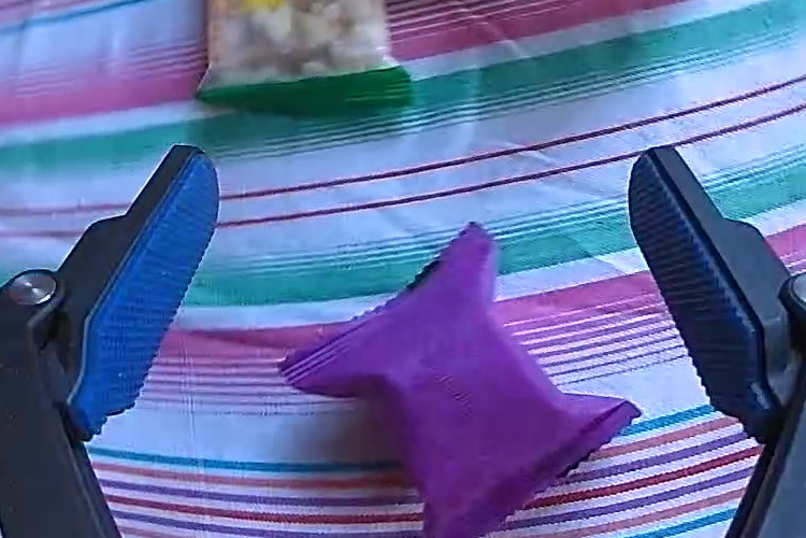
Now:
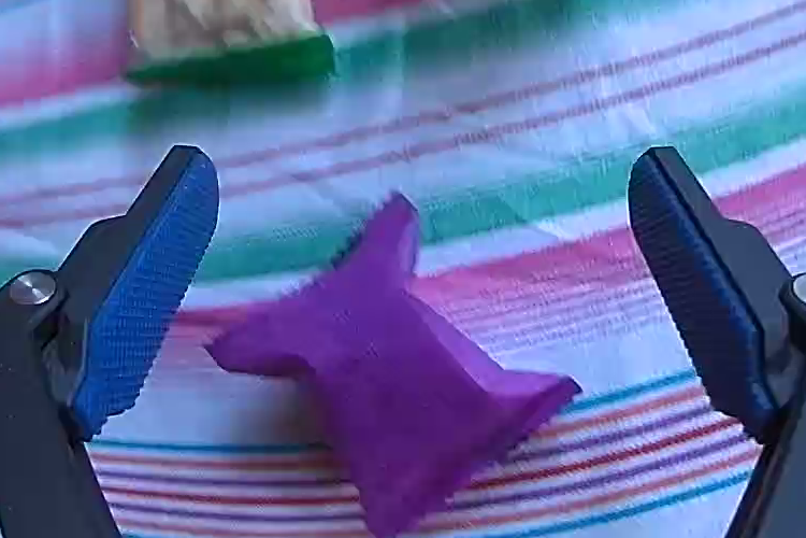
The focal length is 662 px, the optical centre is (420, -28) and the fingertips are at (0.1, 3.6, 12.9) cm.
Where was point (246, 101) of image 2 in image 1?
[318, 128]
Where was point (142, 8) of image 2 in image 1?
[219, 31]
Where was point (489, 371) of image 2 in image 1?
[551, 394]
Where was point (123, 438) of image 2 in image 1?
[168, 454]
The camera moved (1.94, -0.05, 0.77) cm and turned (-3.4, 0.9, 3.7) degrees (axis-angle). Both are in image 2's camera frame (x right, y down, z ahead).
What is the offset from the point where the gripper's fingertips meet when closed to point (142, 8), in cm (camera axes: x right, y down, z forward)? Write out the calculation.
Match in image 1: (219, 31)
Lens distortion: too large to triangulate
Estimated depth ≈ 17.9 cm
Right of the camera ≈ -8.0 cm
Down from the camera ≈ 1.0 cm
Offset = (right, down, depth) − fingertips = (-8.0, 1.0, 17.9) − (0.1, 3.6, 12.9) = (-8.1, -2.6, 5.0) cm
Would the fingertips close on that exact spot? no
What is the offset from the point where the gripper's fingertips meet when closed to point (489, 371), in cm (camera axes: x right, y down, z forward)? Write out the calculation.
Match in image 1: (551, 394)
Lens distortion: too large to triangulate
Estimated depth ≈ 12.2 cm
Right of the camera ≈ 1.5 cm
Down from the camera ≈ 8.5 cm
Offset = (right, down, depth) − fingertips = (1.5, 8.5, 12.2) − (0.1, 3.6, 12.9) = (1.4, 4.9, -0.7) cm
Would the fingertips close on that exact spot? no
